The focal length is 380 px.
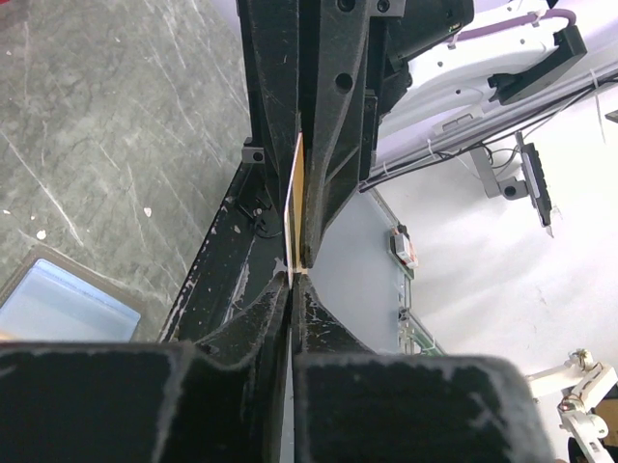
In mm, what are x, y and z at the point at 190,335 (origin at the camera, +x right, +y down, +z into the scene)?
(-122, 105, 390)

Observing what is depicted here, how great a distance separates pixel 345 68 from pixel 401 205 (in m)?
1.031

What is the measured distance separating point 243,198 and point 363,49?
378 mm

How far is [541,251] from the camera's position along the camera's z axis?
1.209 metres

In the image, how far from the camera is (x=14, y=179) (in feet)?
0.999

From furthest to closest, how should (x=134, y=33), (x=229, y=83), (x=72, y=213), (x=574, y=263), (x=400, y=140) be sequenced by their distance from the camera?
(x=574, y=263), (x=400, y=140), (x=229, y=83), (x=134, y=33), (x=72, y=213)

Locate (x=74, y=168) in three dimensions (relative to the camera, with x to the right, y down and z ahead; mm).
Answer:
(-217, -61, 348)

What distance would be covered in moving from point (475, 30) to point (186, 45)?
0.396m

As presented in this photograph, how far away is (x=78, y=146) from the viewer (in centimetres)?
35.9

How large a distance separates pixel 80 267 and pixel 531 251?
4.205 feet

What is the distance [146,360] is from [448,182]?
116.5 centimetres

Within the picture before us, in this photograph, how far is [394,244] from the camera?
0.949m

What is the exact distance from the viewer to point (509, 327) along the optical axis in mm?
1453

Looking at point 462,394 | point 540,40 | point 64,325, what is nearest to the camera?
point 462,394

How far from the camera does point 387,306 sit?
0.828m

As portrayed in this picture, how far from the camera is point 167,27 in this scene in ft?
1.720

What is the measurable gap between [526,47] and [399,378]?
0.422 m

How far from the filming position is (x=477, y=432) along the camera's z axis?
3.2cm

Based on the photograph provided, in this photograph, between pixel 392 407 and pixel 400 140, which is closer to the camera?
pixel 392 407

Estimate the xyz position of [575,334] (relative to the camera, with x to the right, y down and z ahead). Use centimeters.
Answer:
(102.2, 38.3, 142.6)

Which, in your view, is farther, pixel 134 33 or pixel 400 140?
pixel 400 140

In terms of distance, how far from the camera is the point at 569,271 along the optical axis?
1.246 metres

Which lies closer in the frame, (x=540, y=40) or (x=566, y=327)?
(x=540, y=40)
